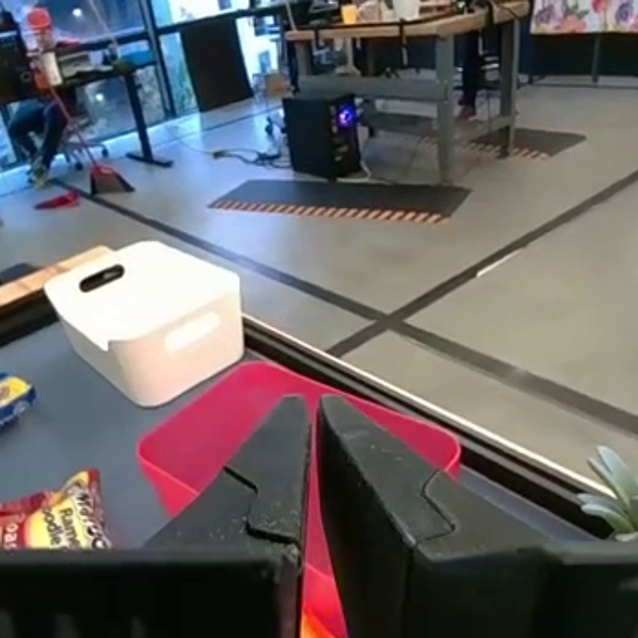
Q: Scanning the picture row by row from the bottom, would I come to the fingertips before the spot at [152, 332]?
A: Yes.
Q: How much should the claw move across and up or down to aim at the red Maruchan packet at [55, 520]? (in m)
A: Left: 0.144 metres, then down: 0.195 metres.
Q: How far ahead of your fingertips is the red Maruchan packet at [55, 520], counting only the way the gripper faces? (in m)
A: 0.217 metres.
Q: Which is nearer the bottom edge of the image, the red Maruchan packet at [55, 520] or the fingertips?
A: The red Maruchan packet at [55, 520].
